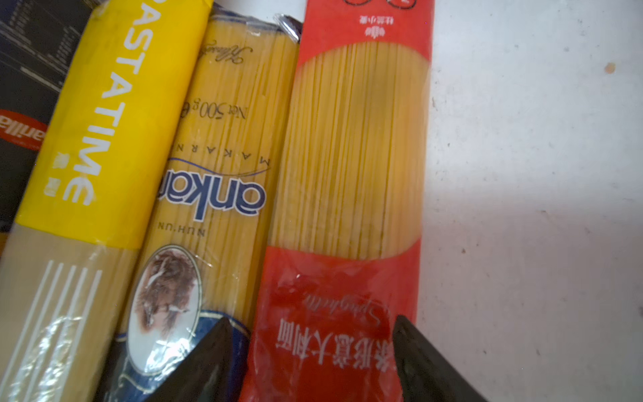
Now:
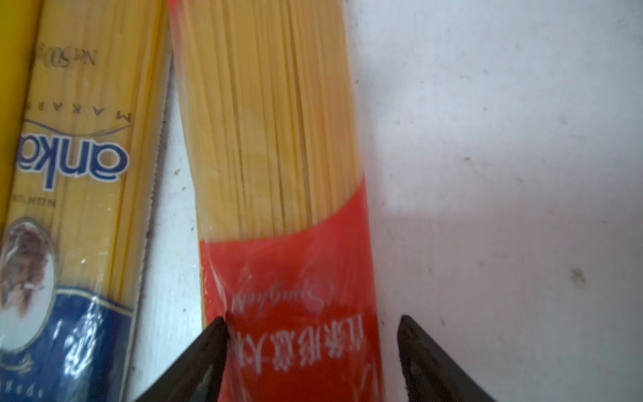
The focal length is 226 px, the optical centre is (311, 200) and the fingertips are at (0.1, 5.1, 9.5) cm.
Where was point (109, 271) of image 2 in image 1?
[244, 297]
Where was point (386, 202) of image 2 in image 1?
[479, 244]
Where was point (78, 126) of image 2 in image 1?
[228, 168]
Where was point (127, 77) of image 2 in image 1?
[269, 130]
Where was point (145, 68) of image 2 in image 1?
[284, 123]
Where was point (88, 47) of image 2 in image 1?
[239, 104]
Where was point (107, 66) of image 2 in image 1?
[253, 120]
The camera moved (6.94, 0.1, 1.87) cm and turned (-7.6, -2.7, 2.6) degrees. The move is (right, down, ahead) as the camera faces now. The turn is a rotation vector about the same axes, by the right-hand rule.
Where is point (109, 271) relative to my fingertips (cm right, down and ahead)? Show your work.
In image 1: (244, 297)
Lens distortion: small
With the camera's turn undone = (244, 297) rotated by (7.6, 2.7, -2.6) degrees = (262, 265)
Parallax in x = 262 - 109 = 153 px
Pixels from centre = 262 - 311 = -49 px
Depth = (focal length · move right - pixels from centre · move ahead) / parallax = (226 · 6.94 - (-49) · 1.87) / 153 = (1568.44 - (-91.63)) / 153 = 1660.07 / 153 = 10.9 cm
Right of the camera ≈ -9.8 cm
Down from the camera ≈ 3.2 cm
Offset = (right, down, depth) - fingertips = (-9.8, 3.2, 10.9) - (0.1, 5.1, 9.5) = (-9.9, -1.9, 1.4) cm
If I closed now, would that point be between the fingertips? no
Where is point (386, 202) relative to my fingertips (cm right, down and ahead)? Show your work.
In image 1: (479, 244)
Lens distortion: small
With the camera's turn undone = (479, 244) rotated by (7.6, 2.7, -2.6) degrees = (495, 207)
Parallax in x = 495 - 386 = 109 px
Pixels from centre = 495 - 311 = 184 px
Depth = (focal length · move right - pixels from centre · move ahead) / parallax = (226 · 6.94 - 184 · 1.87) / 109 = (1568.44 - 344.08) / 109 = 1224.36 / 109 = 11.2 cm
Right of the camera = (x - centre x) · depth / focal length = (386 - 311) · 11.2 / 226 = 3.7 cm
Down from the camera = (y - centre y) · depth / focal length = (202 - 200) · 11.2 / 226 = 0.1 cm
Offset = (right, down, depth) - fingertips = (3.7, 0.1, 11.2) - (0.1, 5.1, 9.5) = (3.6, -5.0, 1.7) cm
If I closed now, would that point be between the fingertips? no
